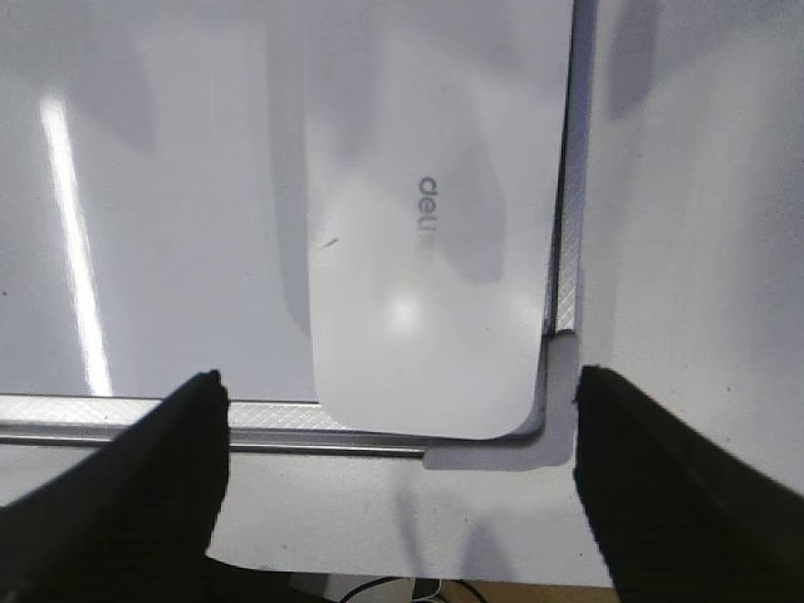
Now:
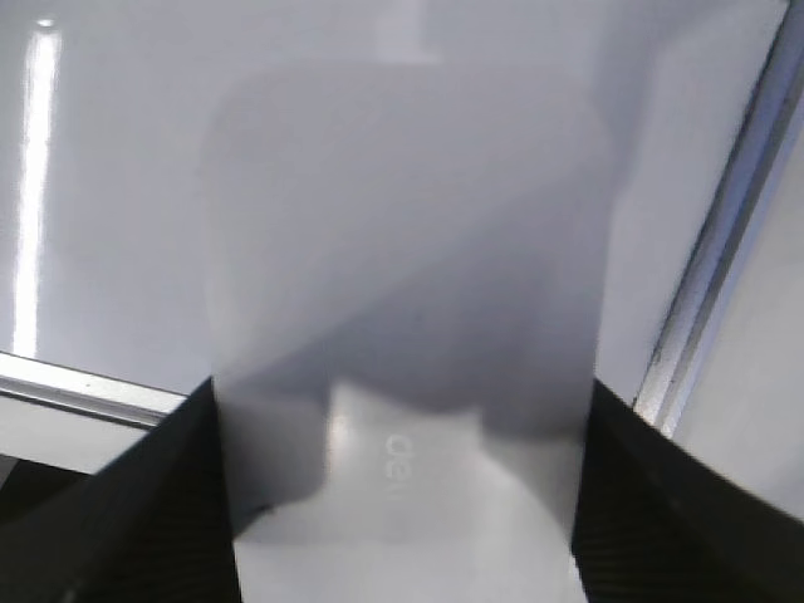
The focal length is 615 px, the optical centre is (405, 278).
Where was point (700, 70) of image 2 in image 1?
out of view
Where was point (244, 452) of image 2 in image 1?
moved
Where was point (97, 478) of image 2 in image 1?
on the gripper
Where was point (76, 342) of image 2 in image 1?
out of view
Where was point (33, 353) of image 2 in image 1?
out of view
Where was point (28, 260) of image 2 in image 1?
out of view
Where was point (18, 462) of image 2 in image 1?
out of view
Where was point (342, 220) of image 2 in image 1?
out of view
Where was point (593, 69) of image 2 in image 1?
out of view
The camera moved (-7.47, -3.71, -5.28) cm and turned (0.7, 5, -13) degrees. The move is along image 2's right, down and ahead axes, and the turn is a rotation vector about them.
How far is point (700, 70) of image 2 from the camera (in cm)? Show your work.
In image 1: out of view, so can't triangulate
Depth ≈ 21.5 cm
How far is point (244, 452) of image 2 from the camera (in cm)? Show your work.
In image 1: it moved, so can't triangulate
Depth ≈ 10.1 cm
